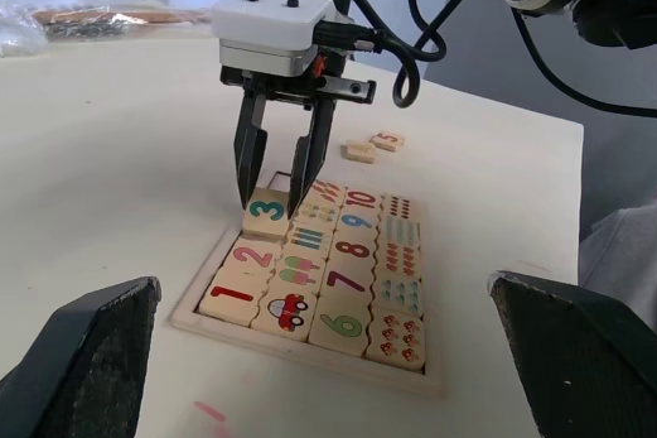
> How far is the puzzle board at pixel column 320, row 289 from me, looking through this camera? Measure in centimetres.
28.5 centimetres
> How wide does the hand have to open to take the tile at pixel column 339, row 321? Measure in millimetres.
28 millimetres
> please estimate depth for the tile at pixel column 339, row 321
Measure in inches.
10.4 inches
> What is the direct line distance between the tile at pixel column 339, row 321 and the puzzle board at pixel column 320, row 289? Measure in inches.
1.0 inches
